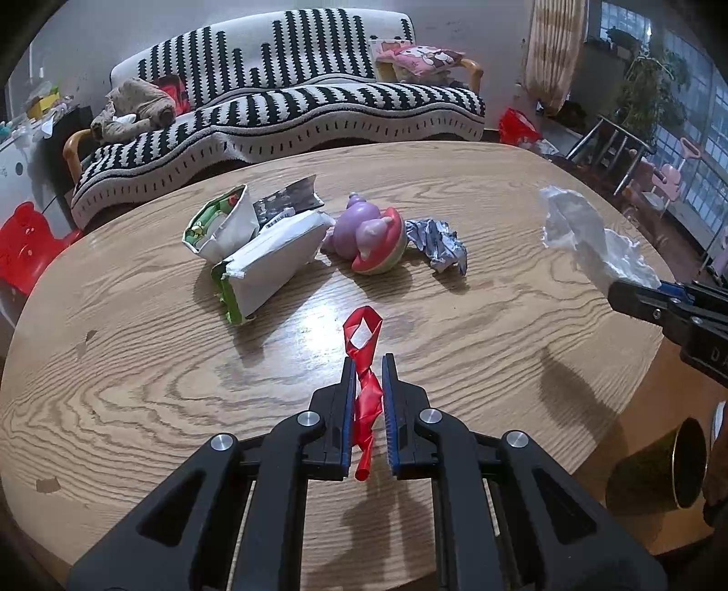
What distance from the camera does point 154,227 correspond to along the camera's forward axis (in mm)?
304

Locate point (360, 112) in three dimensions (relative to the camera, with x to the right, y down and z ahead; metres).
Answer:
(-0.016, -0.589, 0.767)

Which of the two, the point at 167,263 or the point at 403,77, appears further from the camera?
the point at 403,77

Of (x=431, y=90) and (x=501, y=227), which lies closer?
(x=501, y=227)

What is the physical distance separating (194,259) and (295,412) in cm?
20.2

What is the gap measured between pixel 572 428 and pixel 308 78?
1.442 m

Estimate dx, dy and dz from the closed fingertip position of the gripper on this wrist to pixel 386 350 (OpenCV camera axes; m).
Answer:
(0.016, 0.005, 0.065)

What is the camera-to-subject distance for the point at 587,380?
17.0cm

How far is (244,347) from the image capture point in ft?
0.636

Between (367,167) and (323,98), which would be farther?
(323,98)

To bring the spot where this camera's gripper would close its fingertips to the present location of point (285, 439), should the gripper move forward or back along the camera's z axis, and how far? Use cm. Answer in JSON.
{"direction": "back", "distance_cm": 6.7}

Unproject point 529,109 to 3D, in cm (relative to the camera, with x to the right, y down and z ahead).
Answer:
(144.7, -162.8, 173.0)

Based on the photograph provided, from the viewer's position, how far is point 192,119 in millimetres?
650

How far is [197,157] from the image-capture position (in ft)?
2.158

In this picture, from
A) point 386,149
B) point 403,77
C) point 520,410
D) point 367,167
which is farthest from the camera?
point 403,77

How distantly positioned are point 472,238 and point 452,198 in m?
0.086

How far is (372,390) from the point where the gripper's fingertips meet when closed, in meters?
0.019

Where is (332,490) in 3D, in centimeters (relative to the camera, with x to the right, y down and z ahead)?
(-1.9, 11.3, 13.2)

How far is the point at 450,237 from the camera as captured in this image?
22.9 centimetres

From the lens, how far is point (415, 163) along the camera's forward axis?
409 mm

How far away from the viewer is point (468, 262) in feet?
0.843

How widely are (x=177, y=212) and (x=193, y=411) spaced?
30.3 centimetres

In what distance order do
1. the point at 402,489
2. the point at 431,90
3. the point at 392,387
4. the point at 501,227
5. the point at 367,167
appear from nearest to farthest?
the point at 392,387 → the point at 402,489 → the point at 501,227 → the point at 367,167 → the point at 431,90

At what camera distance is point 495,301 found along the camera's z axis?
226 mm

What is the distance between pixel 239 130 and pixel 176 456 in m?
0.843

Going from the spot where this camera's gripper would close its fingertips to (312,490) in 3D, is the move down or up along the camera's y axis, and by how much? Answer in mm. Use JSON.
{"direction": "down", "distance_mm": 79}

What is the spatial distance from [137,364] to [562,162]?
1657mm
